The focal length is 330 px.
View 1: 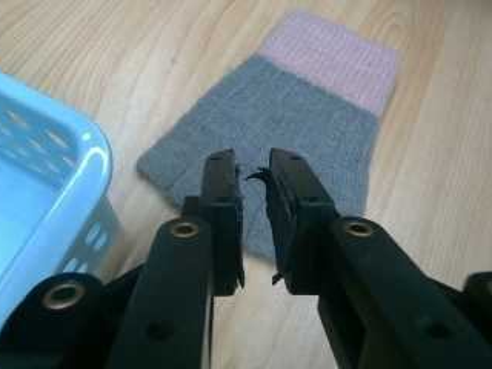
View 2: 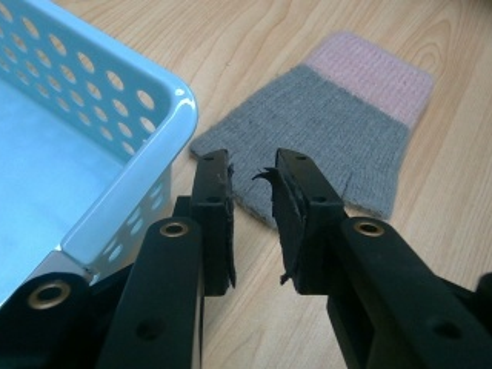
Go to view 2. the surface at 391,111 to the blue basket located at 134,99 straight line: 16 cm
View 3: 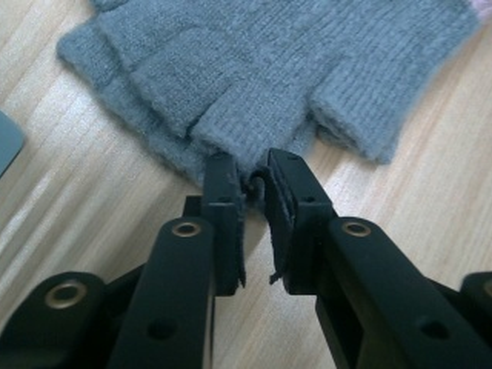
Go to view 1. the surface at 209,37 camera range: 22 cm
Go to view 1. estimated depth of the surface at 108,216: 13 cm
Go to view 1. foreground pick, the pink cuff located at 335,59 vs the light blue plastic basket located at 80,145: the light blue plastic basket
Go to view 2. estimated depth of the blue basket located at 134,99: 13 cm
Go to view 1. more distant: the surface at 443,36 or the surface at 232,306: the surface at 443,36
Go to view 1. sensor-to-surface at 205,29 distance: 22 cm
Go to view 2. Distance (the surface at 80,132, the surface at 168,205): 7 cm
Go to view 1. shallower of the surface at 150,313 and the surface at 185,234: the surface at 150,313
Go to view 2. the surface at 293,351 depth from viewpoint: 16 cm
